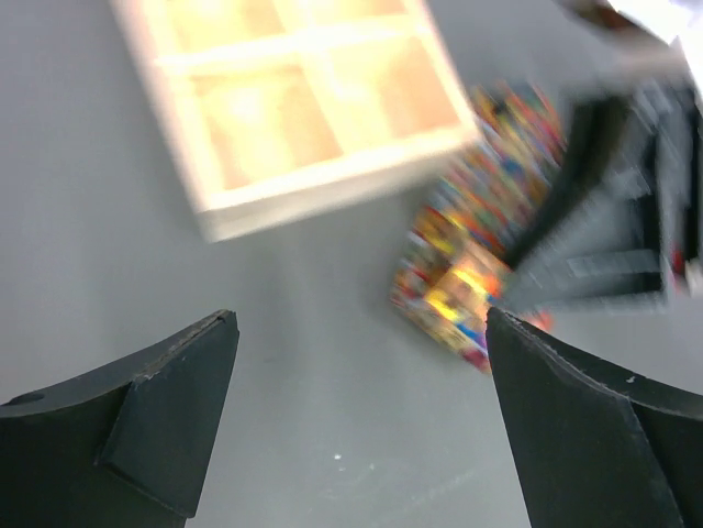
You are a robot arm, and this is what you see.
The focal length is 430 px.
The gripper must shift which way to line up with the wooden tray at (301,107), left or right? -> Left.
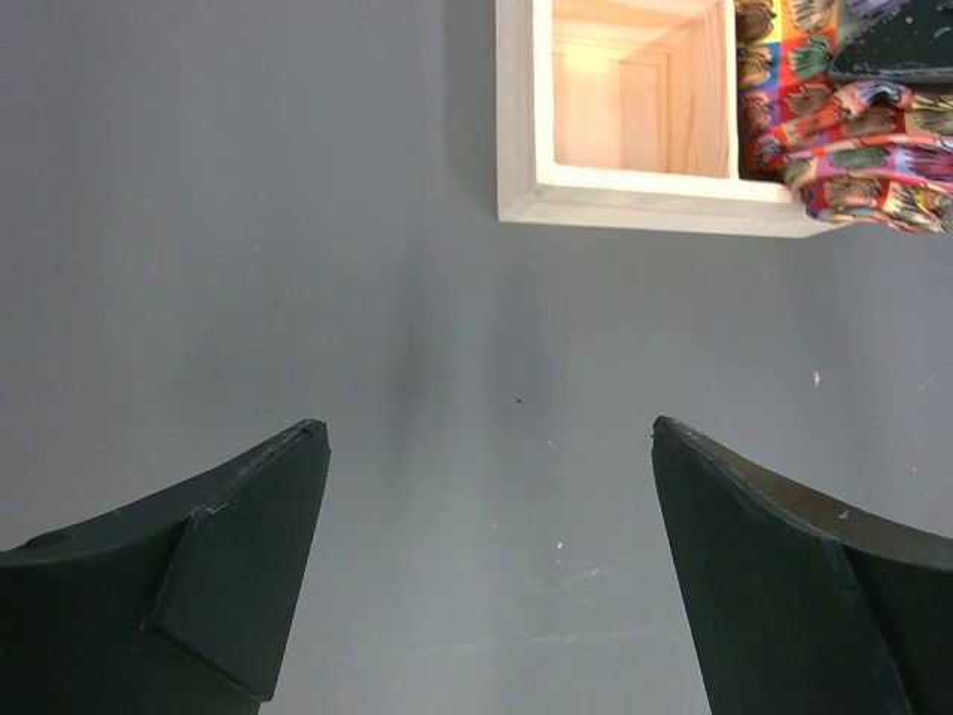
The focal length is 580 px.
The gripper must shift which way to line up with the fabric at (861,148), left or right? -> Right.
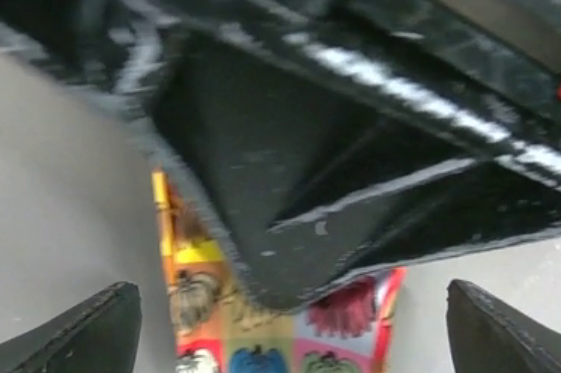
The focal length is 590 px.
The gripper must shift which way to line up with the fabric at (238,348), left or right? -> Left.
